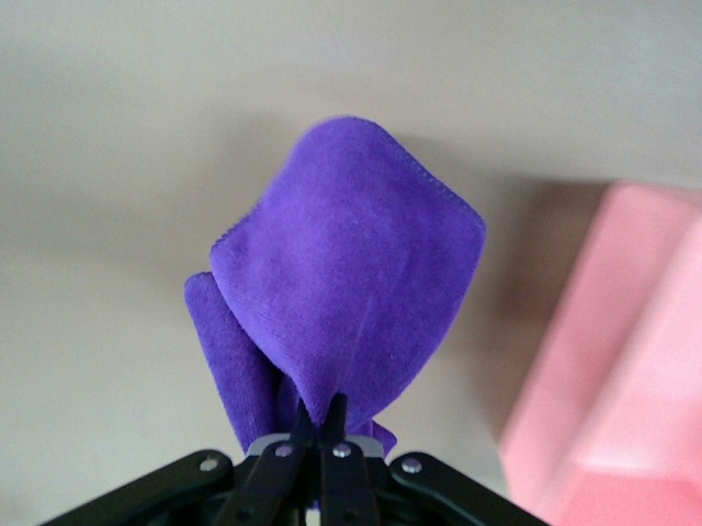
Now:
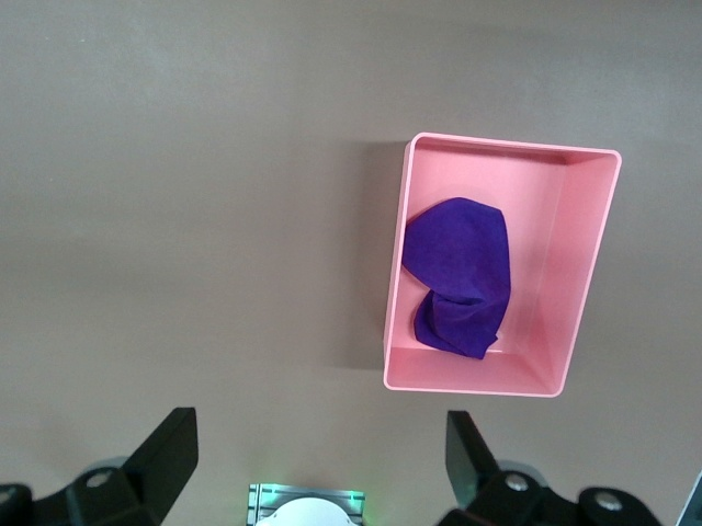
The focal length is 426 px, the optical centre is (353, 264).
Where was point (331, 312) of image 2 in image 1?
[433, 415]
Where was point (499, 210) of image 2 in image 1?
out of view
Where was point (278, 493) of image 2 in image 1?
out of view
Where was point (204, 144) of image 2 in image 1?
[260, 163]
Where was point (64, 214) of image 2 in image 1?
[20, 260]
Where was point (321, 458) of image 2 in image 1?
out of view
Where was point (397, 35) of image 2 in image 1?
out of view
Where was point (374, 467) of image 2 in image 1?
out of view
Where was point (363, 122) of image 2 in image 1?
[548, 143]
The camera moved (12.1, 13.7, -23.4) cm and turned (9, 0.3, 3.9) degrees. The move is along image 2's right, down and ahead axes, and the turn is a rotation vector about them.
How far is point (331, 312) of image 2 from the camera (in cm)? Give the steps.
In image 1: (433, 415)
Lens distortion: small
Without the rotation = (433, 415) rotated by (-9, -0.3, -3.9) degrees = (449, 489)
Parallax in y = 489 - 312 = 177 px
Pixels from centre = 489 - 264 = 225 px
Depth = (focal length * move down - pixels from centre * move ahead) / parallax = (426 * 13.7 - 225 * (-23.4)) / 177 = (5836.2 - (-5265)) / 177 = 11101.2 / 177 = 62.7 cm
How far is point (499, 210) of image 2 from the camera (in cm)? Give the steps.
In image 1: out of view, so can't triangulate
Depth ≈ 58.0 cm
